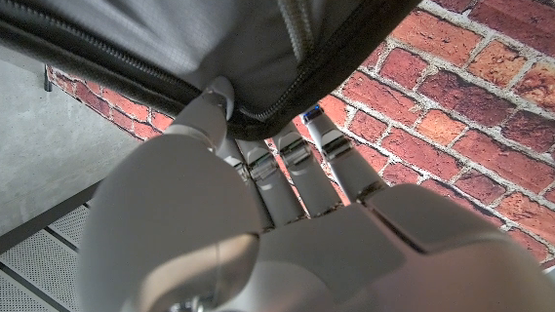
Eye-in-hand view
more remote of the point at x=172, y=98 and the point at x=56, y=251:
the point at x=56, y=251
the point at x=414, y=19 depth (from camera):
18.7 in
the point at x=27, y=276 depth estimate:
36.6 in
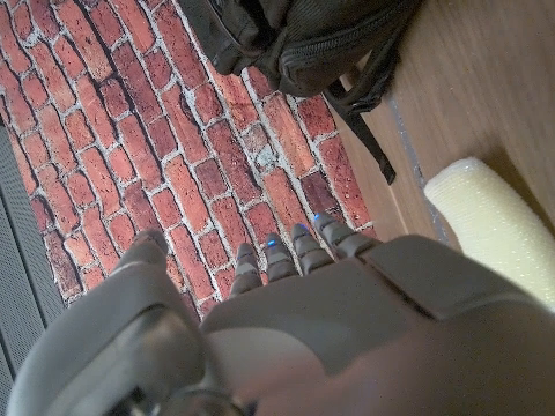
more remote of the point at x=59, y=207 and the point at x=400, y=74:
the point at x=59, y=207
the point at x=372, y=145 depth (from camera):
15.8 in
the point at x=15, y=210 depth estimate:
47.6 in
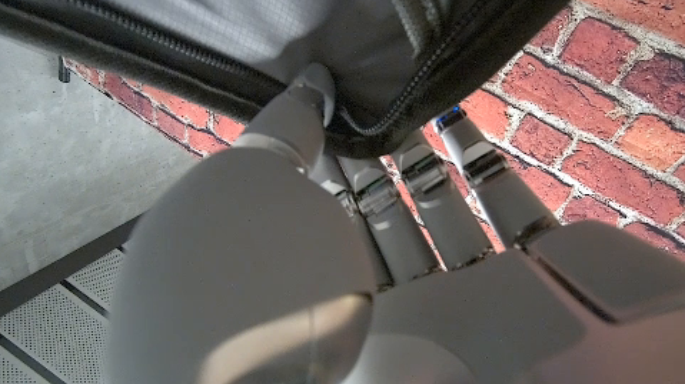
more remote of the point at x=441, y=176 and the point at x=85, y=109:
the point at x=85, y=109
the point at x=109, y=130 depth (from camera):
46.8 in
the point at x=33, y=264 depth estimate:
49.9 in
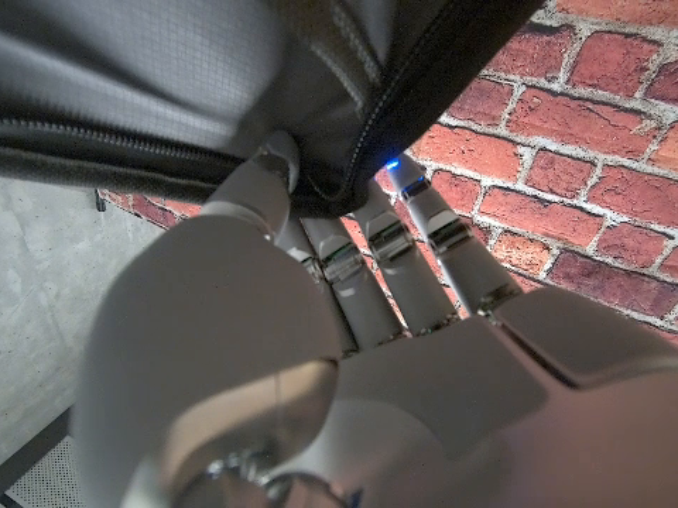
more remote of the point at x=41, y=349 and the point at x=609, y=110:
the point at x=41, y=349
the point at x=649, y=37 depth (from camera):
15.1 in
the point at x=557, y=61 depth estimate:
16.8 in
